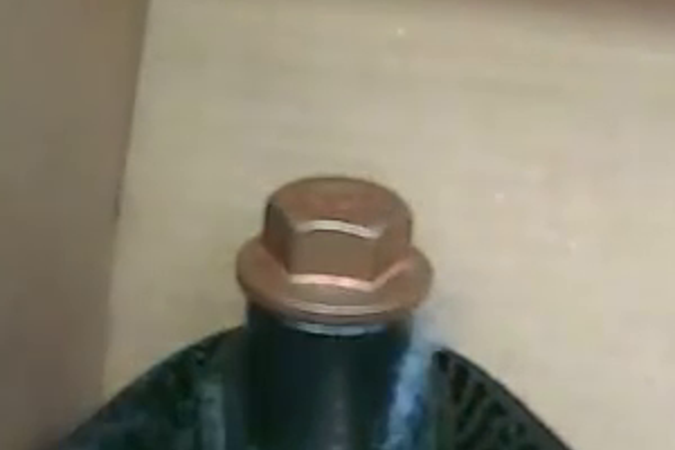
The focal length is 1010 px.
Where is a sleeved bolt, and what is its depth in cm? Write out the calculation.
Pixel: (334, 250)
Edges: (239, 250), (421, 250)
Size in pixels = 421 - 239 = 182 px
True size ≈ 2.0 cm
Depth = focal length × true size / size in pixels = 1010 × 2.0 / 182 = 11.1 cm
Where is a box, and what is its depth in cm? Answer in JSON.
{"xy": [16, 82], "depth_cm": 8.9}
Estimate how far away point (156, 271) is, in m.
0.132
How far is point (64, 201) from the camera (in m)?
0.107
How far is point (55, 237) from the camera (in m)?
0.105
